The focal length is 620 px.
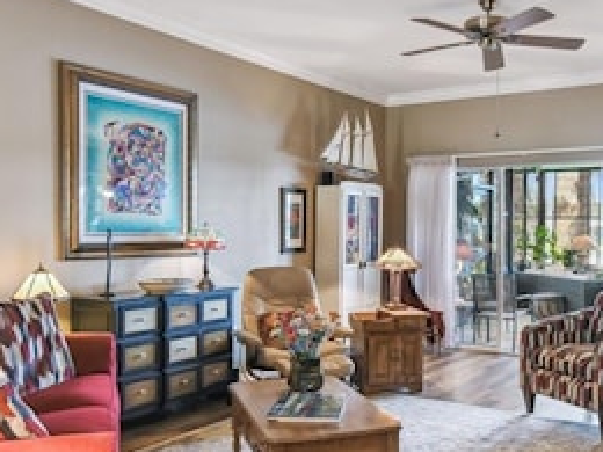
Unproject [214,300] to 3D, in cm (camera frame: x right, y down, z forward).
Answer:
(-62, 57, 480)

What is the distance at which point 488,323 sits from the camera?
7.04 metres

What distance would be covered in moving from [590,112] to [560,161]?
0.57 m

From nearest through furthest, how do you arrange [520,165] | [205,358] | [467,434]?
[467,434]
[205,358]
[520,165]

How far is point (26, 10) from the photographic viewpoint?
164 inches

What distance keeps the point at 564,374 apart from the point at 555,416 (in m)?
0.55

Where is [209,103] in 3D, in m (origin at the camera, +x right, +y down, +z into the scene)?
(-0.71, -1.01, 5.33)

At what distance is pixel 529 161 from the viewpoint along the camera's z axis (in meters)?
6.39

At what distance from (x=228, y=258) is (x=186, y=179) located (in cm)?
80

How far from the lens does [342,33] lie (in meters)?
5.05

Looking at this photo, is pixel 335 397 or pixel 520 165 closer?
pixel 335 397

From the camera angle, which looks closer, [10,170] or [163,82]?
[10,170]

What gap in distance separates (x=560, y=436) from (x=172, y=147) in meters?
3.53

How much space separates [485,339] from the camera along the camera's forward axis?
702 cm

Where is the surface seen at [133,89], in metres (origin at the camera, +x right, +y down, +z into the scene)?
(-1.16, -0.97, 4.70)

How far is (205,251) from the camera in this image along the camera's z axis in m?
4.91

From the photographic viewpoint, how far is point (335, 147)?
19.9 feet

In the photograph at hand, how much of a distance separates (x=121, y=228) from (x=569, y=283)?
4.57 metres

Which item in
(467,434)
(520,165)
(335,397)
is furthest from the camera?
(520,165)

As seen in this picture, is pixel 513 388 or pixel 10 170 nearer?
pixel 10 170

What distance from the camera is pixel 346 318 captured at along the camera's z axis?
242 inches

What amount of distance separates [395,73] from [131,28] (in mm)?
2698

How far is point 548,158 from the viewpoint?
6.27 metres
